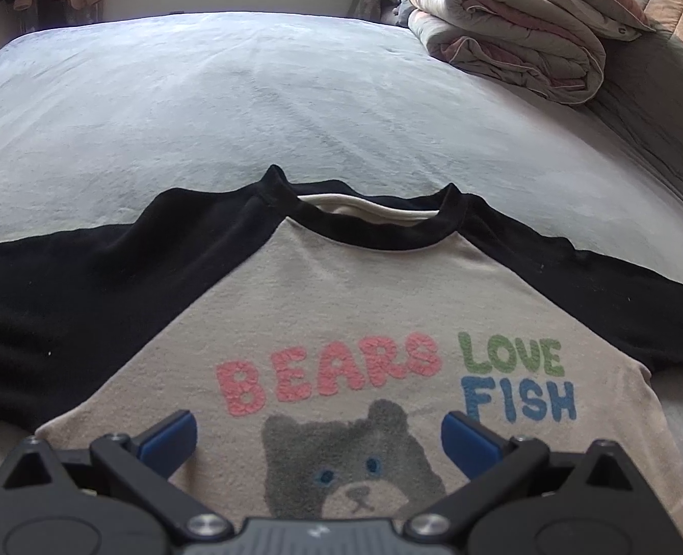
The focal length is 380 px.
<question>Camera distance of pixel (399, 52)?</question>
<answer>~784 mm</answer>
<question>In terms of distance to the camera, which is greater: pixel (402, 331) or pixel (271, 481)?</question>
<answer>Pixel (402, 331)</answer>
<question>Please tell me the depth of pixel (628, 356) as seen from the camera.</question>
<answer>~218 mm</answer>
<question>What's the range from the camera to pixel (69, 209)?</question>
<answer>~236 mm</answer>
